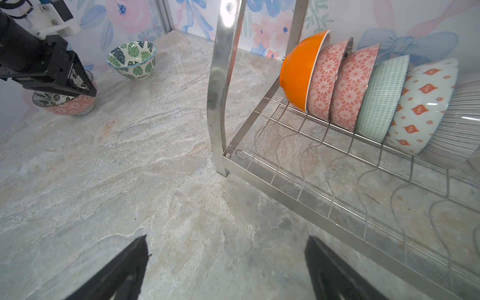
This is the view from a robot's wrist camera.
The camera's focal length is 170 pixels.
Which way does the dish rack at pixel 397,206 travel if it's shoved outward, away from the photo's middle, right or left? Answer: right
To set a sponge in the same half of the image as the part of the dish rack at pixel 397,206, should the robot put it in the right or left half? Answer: right
